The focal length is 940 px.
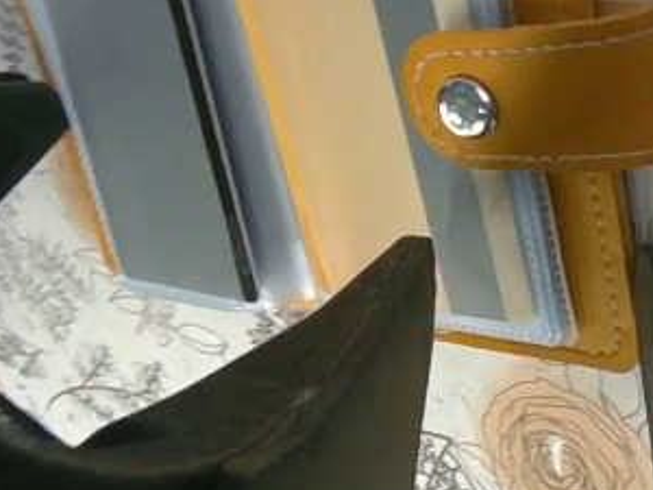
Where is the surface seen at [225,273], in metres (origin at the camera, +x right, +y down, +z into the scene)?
(-0.020, 0.005, 0.209)

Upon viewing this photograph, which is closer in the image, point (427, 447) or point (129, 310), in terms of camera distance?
point (427, 447)

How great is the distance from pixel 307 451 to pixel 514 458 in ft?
0.40

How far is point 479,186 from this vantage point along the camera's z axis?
149mm

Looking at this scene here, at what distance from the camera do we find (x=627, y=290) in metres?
0.15

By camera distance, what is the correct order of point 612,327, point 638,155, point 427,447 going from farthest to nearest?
point 427,447 > point 612,327 > point 638,155

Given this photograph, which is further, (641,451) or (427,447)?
(427,447)

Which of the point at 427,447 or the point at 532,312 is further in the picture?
the point at 427,447

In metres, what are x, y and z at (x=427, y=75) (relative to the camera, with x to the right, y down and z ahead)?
(0.015, -0.024, 0.135)

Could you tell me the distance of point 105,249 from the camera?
24.8 cm

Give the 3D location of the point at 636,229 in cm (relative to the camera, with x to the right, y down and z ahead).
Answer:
(4.9, -0.2, 14.5)

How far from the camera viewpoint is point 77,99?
224 mm

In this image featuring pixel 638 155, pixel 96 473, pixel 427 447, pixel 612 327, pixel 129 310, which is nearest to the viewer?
pixel 96 473

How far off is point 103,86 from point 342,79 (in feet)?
0.23

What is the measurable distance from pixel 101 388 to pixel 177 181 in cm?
12.3

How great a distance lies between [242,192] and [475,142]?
0.07 meters

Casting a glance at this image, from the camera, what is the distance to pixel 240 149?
191mm

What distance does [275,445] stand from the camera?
75 mm

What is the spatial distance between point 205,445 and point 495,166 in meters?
0.07

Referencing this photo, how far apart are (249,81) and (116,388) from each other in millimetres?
149

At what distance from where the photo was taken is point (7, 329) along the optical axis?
0.34 metres

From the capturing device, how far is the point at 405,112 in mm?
155

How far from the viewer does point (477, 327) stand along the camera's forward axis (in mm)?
165
